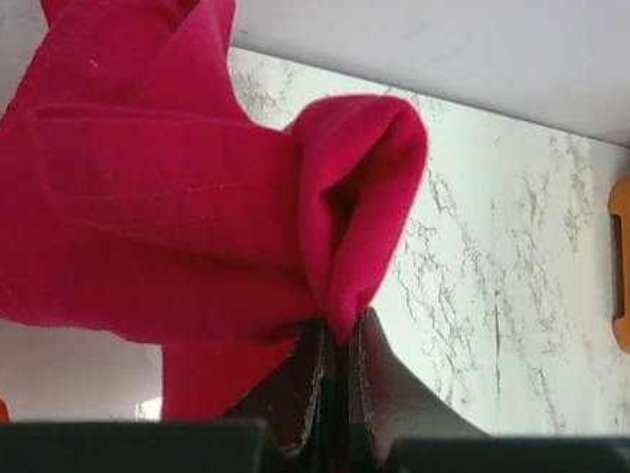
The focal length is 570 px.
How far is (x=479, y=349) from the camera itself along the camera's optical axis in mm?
515

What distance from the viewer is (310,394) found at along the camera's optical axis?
3.33 inches

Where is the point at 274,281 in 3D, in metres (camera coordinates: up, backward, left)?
(-0.011, -0.133, 0.009)

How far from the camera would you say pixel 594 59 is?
41.8cm

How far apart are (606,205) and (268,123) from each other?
48.6 centimetres

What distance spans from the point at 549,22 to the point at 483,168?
19.0 cm

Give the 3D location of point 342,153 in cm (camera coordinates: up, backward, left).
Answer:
(1.8, -12.2, -0.6)

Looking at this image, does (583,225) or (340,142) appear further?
(583,225)

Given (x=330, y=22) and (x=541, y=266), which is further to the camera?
(x=541, y=266)

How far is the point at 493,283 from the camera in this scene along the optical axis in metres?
0.53

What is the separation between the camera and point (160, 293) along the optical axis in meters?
0.14

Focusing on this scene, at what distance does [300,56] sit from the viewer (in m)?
0.41

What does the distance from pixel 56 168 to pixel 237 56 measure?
0.27 metres

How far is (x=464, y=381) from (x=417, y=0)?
327mm

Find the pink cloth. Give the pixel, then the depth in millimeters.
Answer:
[167, 182], 129 millimeters

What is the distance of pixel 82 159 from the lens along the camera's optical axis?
13.1 cm

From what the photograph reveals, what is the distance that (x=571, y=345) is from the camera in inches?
24.10

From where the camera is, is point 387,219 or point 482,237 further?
point 482,237
